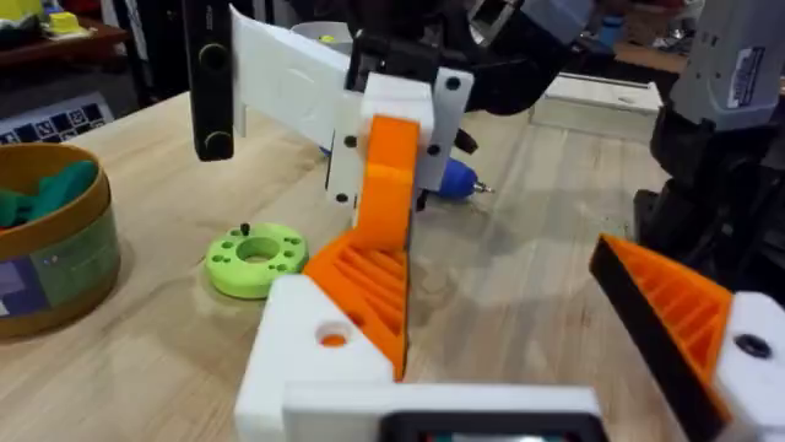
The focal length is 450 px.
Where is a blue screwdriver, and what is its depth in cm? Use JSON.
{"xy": [454, 181], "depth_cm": 49.8}
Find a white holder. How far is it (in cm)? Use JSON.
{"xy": [307, 367], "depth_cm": 12.1}
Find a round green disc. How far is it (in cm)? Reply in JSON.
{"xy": [255, 255], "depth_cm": 42.0}
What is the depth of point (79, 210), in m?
0.312
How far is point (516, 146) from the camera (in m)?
0.656
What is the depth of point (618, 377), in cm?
34.1
